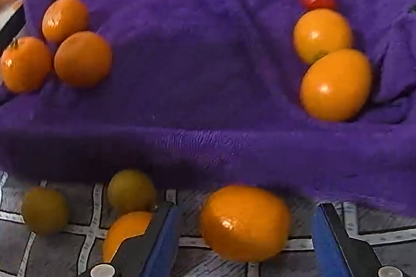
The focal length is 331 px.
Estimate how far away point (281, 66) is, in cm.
18.7
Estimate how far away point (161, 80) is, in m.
0.197
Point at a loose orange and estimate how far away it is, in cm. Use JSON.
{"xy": [245, 222], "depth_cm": 11.7}
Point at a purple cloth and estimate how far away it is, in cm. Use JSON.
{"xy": [196, 95], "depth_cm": 18.6}
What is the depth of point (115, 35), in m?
0.235
